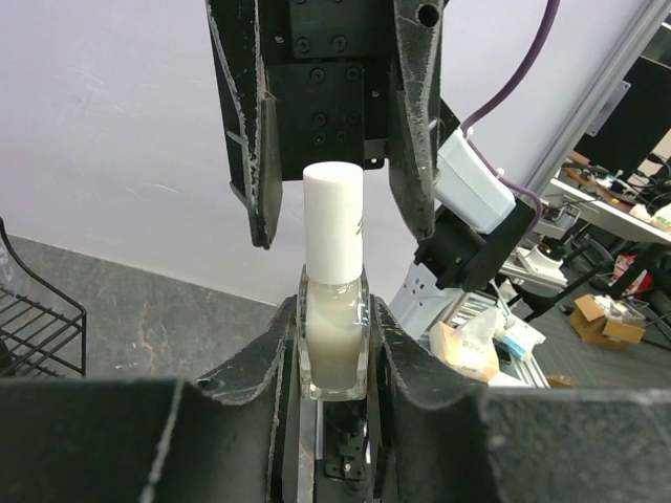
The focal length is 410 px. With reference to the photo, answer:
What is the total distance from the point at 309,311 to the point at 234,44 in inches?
3.74

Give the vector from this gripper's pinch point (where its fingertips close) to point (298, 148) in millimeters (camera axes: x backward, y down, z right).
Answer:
(-36, -66, -18)

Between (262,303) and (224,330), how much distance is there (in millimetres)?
118

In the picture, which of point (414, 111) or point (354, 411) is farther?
point (354, 411)

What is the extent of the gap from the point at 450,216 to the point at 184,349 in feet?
1.642

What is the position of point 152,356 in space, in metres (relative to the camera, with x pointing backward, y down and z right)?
(-0.670, 0.170, -0.311)

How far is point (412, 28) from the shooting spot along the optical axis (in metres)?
0.141

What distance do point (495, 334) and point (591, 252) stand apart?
5.941 ft

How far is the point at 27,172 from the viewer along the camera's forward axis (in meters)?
0.749

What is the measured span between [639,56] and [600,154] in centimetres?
20.1

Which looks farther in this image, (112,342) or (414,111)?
(112,342)

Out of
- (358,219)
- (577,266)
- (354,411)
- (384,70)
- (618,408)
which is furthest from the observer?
(577,266)

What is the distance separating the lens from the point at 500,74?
68.4 centimetres

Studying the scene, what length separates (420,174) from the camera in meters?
0.119

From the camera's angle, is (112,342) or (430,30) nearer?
(430,30)

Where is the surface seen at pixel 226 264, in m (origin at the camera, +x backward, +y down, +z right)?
(-0.876, 0.024, -0.245)

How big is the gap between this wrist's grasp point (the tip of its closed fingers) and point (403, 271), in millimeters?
787

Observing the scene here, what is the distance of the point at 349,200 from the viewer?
10.3cm

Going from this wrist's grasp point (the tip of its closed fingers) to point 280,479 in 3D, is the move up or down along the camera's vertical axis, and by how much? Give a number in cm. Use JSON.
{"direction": "down", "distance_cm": 2.8}

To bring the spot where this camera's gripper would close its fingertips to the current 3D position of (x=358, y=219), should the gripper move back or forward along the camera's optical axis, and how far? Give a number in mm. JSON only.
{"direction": "back", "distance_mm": 41}

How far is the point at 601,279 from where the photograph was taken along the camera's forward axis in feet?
10.436

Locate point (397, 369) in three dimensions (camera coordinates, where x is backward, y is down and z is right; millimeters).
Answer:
(-85, 24, 12)

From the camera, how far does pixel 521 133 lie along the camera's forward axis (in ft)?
2.451

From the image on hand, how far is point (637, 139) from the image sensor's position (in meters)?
0.830

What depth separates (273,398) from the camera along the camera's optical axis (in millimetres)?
73

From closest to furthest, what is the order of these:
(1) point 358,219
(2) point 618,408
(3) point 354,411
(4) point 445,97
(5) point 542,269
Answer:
(2) point 618,408 → (1) point 358,219 → (3) point 354,411 → (4) point 445,97 → (5) point 542,269

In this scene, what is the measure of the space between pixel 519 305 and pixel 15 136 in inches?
81.20
